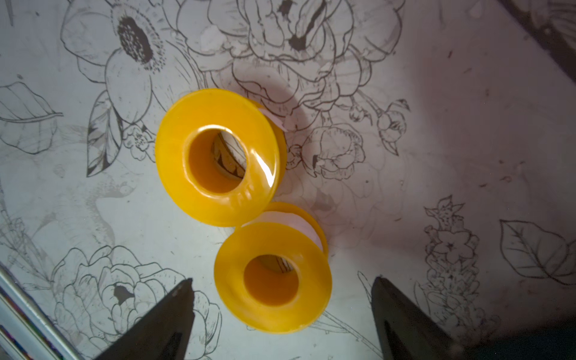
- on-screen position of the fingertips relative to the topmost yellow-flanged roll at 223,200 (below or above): Below.
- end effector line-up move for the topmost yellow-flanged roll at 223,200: Left by 29 millimetres, up by 36 millimetres.
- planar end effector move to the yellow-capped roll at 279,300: Left by 3 millimetres, down by 11 millimetres.
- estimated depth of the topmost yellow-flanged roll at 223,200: 95 millimetres.
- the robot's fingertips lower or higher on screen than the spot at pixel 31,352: Higher.
